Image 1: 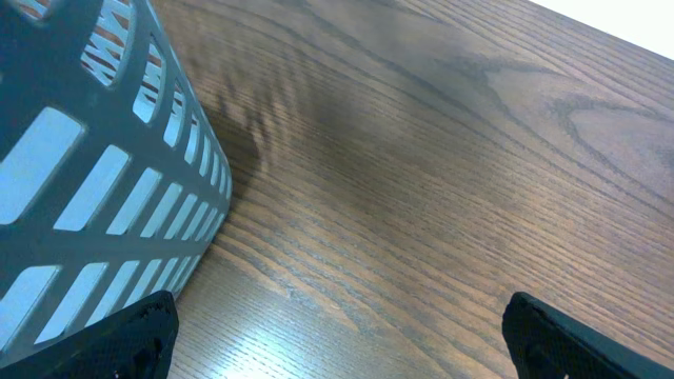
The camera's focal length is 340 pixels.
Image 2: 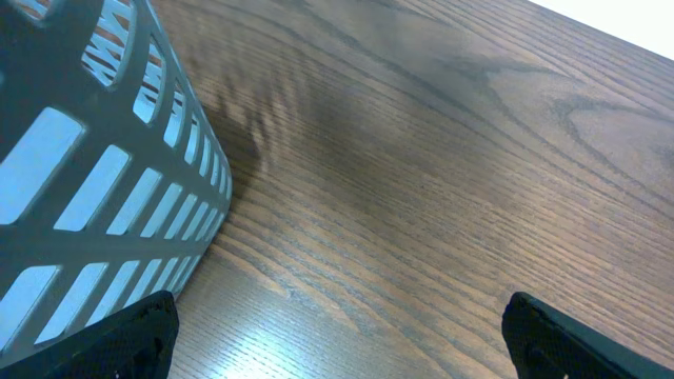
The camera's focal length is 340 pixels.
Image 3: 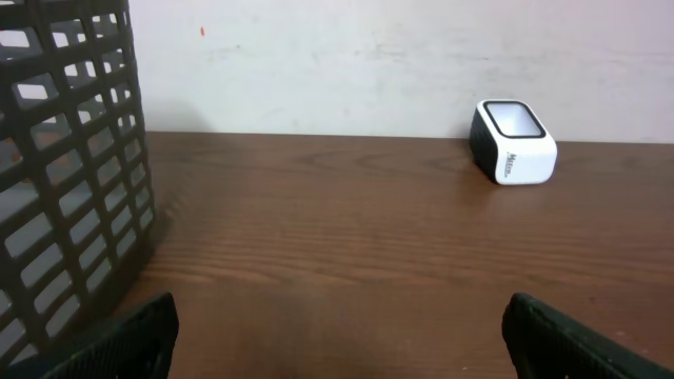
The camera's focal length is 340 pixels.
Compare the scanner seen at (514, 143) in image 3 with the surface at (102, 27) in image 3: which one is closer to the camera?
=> The surface at (102, 27) in image 3
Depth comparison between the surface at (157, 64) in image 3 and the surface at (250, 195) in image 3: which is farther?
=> The surface at (157, 64) in image 3
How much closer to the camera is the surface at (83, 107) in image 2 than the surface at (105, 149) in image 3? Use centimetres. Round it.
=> 16 centimetres
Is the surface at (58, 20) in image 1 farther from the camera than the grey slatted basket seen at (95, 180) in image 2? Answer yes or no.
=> No
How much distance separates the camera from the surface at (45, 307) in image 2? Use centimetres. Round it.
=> 10 centimetres
